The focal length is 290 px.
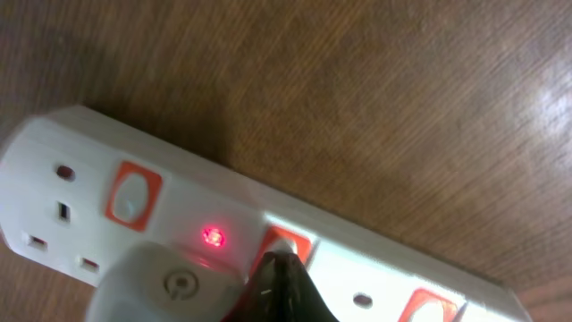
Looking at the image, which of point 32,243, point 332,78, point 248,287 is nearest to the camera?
point 248,287

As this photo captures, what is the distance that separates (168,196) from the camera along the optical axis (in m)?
0.096

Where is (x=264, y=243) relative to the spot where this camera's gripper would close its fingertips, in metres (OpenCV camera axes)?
(-0.006, -0.007, 0.003)

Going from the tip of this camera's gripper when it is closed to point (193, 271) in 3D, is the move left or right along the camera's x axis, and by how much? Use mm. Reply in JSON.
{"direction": "left", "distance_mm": 26}

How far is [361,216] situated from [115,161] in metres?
0.090

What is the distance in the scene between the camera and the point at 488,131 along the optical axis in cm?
9.2

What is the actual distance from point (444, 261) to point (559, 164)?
51 mm

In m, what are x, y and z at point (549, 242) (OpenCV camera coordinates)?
(0.096, 0.030, 0.104)

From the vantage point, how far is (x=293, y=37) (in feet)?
0.301

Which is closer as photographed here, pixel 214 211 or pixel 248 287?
pixel 248 287

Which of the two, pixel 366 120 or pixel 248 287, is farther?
pixel 366 120

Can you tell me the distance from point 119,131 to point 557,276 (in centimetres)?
17.2

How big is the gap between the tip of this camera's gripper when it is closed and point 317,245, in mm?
13

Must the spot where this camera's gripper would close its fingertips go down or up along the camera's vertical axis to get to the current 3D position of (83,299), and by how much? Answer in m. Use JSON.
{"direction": "down", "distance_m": 0.050}

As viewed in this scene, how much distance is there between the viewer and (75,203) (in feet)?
0.333

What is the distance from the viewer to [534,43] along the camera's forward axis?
8.0cm

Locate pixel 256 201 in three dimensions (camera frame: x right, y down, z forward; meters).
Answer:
(-0.009, 0.014, 0.099)

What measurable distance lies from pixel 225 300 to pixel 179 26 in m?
0.087

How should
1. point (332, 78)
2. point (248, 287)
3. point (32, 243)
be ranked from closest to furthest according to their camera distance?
point (248, 287) < point (332, 78) < point (32, 243)

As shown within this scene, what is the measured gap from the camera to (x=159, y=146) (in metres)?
0.106

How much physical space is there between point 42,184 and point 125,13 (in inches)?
2.60

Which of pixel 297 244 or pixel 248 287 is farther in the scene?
pixel 297 244

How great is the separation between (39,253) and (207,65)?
10.3 centimetres

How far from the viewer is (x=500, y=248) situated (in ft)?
0.356

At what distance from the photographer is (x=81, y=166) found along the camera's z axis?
0.316 feet

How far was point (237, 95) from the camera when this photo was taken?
0.102 meters

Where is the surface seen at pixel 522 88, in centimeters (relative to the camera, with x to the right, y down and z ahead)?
(7.1, -2.1, 8.5)
